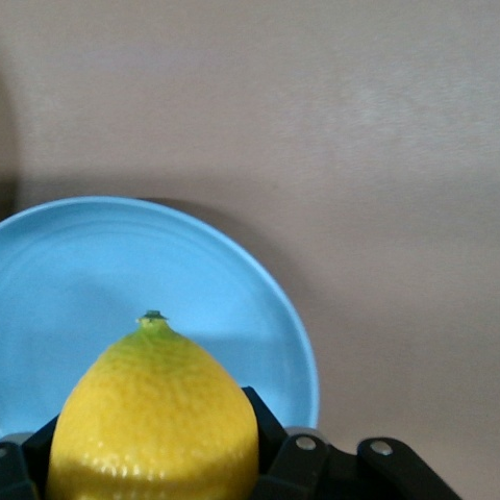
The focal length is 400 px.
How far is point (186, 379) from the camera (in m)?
0.110
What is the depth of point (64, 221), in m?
0.192
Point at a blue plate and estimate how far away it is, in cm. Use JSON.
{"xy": [49, 302], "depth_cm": 21.2}
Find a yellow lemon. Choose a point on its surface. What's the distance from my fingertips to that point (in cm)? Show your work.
Where the fingertips would meet: at (170, 398), depth ≈ 16.4 cm
Yellow lemon: at (154, 417), depth ≈ 9.9 cm
Forward = object depth - fingertip depth = 9.9 - 16.4 = -6.5 cm
Right of the fingertips ≈ 0.0 cm
Down from the fingertips ≈ -1.9 cm
Straight-line distance = √(forward² + right² + down²) = √((-6.5)² + 0.0² + (-1.9)²) = 6.8 cm
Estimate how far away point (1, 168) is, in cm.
20.5
